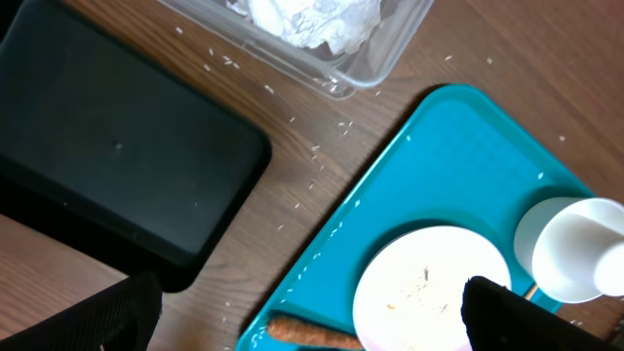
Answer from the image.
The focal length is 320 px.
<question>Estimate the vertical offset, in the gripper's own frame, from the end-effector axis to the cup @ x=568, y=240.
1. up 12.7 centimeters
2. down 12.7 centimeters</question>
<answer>2.</answer>
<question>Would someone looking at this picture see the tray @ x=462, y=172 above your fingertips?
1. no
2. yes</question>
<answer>2.</answer>
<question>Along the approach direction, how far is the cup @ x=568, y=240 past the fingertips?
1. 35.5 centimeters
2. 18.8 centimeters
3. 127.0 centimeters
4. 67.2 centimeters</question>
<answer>2.</answer>
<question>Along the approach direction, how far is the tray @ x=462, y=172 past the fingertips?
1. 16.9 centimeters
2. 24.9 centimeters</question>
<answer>2.</answer>
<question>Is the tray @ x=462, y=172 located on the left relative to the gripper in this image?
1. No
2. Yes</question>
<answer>1.</answer>
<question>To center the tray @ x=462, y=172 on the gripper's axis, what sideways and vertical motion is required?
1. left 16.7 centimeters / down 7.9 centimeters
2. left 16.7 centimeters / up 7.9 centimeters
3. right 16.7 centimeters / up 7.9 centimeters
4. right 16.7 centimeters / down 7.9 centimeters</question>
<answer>4.</answer>
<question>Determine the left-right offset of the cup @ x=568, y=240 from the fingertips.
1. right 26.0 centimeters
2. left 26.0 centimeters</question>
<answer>1.</answer>
